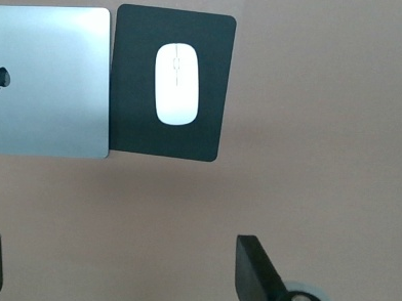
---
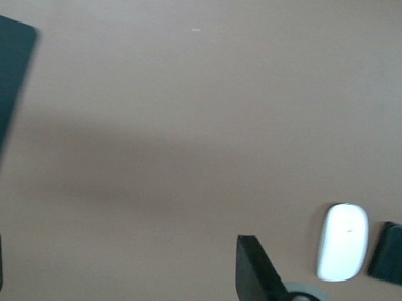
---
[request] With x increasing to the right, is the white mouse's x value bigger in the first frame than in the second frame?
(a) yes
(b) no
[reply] (b) no
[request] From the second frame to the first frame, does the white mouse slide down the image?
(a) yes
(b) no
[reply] (b) no
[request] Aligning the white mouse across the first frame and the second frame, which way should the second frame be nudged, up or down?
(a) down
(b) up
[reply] (b) up
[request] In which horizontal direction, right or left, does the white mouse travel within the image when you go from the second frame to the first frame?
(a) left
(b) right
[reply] (a) left
